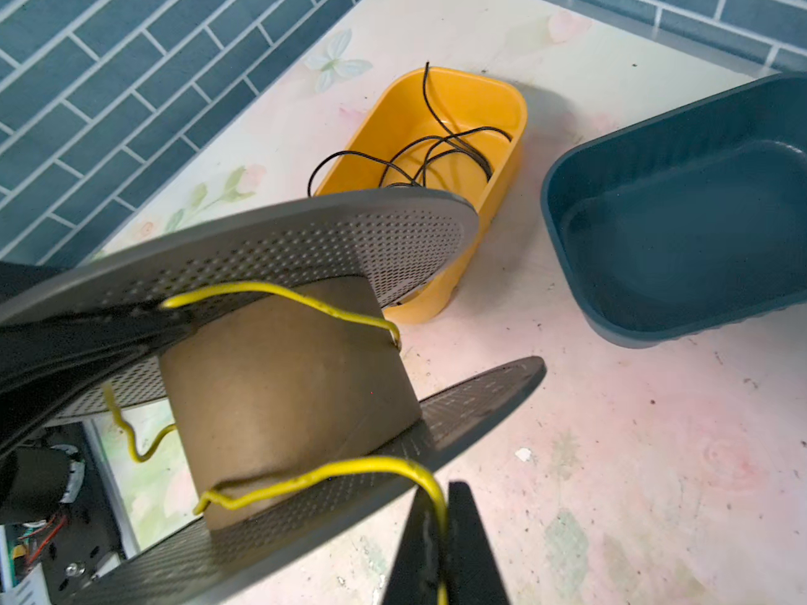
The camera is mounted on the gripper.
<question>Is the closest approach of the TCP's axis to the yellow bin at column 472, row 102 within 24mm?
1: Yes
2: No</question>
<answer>2: No</answer>
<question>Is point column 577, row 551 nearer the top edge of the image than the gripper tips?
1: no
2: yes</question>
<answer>1: no</answer>
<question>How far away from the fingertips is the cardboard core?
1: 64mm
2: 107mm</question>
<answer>1: 64mm</answer>
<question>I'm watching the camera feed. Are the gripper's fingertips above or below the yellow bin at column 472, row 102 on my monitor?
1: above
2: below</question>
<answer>2: below</answer>
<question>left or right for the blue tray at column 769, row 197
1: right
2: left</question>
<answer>1: right</answer>
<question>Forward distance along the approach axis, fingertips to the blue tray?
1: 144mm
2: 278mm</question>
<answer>2: 278mm</answer>
